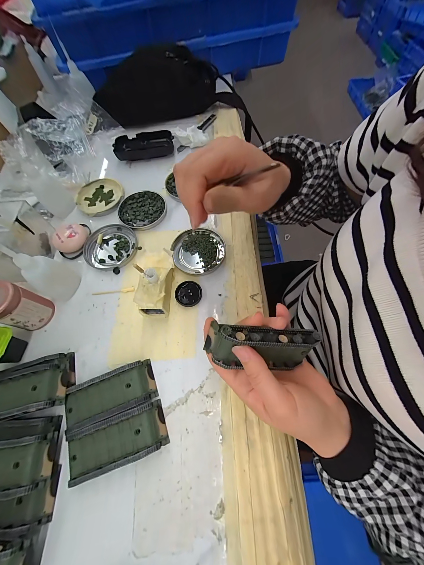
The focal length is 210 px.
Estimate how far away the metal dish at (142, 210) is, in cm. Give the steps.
Endpoints: (117, 210), (166, 210)
Physical size ≈ 8.1 cm
Size in the image = 166 - 117 = 49 px
Distance = focal length · physical size / size in the image = 210 · 8.1 / 49 = 34.7 cm
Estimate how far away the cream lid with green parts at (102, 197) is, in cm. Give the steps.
Endpoints: (76, 197), (123, 197)
Physical size ≈ 8.3 cm
Size in the image = 123 - 76 = 47 px
Distance = focal length · physical size / size in the image = 210 · 8.3 / 47 = 37.1 cm
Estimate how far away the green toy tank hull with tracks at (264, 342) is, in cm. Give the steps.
Endpoints: (209, 329), (320, 341)
Physical size ≈ 9.9 cm
Size in the image = √((320 - 209)² + (341 - 329)²) = 112 px
Distance = focal length · physical size / size in the image = 210 · 9.9 / 112 = 18.6 cm
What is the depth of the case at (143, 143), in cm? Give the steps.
Endpoints: (112, 149), (173, 143)
Physical size ≈ 11.9 cm
Size in the image = √((173 - 112)² + (149 - 143)²) = 61 px
Distance = focal length · physical size / size in the image = 210 · 11.9 / 61 = 41.0 cm
